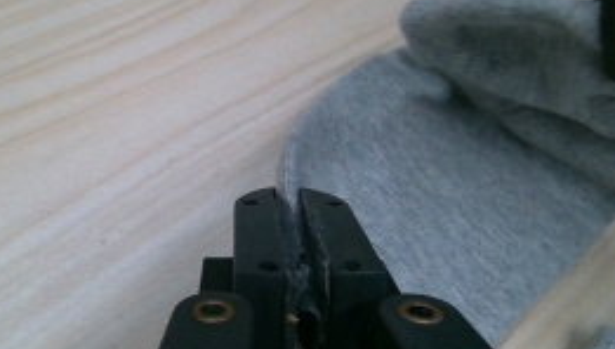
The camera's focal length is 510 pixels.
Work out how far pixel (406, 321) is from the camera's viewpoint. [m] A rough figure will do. That's 0.07 m.
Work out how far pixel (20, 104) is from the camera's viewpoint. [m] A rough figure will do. That's 0.13 m.
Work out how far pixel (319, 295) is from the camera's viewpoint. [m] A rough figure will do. That's 0.08 m.
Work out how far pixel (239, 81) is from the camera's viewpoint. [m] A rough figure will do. That's 0.15 m.
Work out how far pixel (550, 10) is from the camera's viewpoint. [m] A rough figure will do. That's 0.10 m.
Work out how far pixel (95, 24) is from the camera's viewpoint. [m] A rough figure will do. That's 0.15 m.
